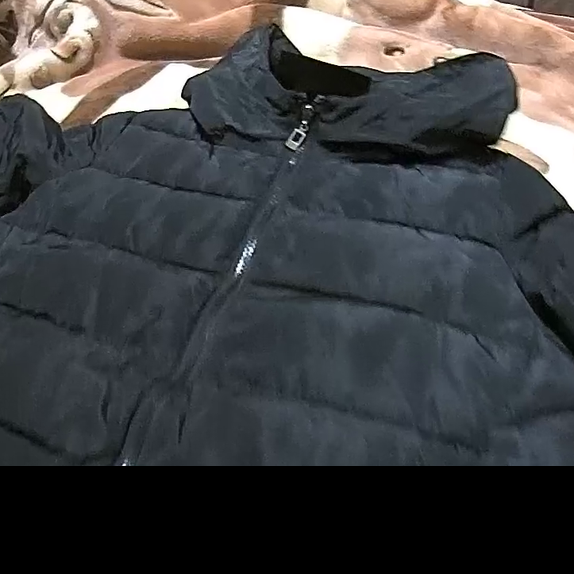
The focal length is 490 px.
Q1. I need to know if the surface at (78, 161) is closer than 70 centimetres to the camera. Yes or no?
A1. yes

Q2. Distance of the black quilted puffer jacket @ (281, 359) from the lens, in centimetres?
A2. It's 25.4 centimetres away.

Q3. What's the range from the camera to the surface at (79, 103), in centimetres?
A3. 58.8 centimetres from the camera.

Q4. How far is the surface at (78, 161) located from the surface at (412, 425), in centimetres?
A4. I'd say 34.9 centimetres.

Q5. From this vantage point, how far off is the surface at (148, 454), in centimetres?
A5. 20.1 centimetres, roughly.

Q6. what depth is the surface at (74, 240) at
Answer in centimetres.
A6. 33.4 centimetres or so.

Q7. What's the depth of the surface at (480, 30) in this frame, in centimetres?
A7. The surface at (480, 30) sits about 74.1 centimetres away.

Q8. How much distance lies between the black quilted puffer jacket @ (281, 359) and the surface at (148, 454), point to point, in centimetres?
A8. It's about 8.8 centimetres.

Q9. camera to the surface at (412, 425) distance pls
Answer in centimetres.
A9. The camera is 21.6 centimetres from the surface at (412, 425).

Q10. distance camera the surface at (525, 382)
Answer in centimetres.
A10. That's 23.9 centimetres.

